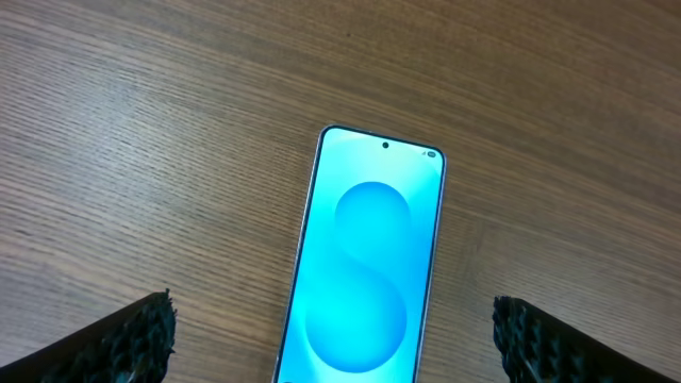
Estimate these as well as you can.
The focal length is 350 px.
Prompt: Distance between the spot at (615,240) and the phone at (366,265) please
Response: ~0.161 meters

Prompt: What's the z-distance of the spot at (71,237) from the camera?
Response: ~0.162 meters

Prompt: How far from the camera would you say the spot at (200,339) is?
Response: ~0.165 meters

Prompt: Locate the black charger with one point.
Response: not in the image

